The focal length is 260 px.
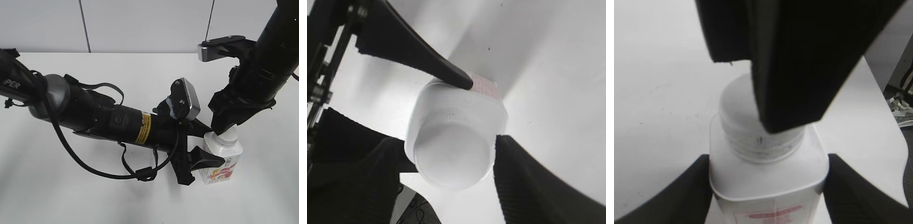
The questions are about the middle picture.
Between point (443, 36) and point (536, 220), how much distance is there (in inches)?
7.44

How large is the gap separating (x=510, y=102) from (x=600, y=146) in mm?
92

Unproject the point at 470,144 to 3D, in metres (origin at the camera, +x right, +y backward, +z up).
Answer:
(0.007, -0.129, -0.016)

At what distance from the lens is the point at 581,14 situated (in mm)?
213

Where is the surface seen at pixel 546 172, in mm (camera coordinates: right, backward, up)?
(30, -89, -20)

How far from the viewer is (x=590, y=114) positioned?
0.24 meters

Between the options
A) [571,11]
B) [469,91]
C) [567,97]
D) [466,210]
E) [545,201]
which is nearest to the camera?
[545,201]

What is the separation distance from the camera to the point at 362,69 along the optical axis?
25.2 centimetres

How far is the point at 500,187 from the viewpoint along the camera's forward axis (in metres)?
0.11

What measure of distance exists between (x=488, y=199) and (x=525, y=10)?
19.1 cm

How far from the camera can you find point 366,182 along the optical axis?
0.08 meters

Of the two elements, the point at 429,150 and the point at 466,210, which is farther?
the point at 466,210

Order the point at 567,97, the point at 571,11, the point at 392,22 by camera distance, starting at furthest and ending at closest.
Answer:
the point at 567,97, the point at 571,11, the point at 392,22

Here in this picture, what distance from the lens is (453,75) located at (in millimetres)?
149

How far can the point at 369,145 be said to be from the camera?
0.17 m

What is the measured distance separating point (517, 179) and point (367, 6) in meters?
0.10

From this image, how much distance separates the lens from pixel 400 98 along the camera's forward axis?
0.26 meters

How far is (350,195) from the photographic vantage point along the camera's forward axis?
74 millimetres

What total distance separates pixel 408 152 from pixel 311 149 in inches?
2.12

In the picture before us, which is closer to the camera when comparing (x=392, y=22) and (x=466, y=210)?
(x=392, y=22)

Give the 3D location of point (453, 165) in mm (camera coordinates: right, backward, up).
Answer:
(-2, -133, -27)

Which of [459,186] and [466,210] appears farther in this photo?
[466,210]

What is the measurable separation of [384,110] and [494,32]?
131 millimetres
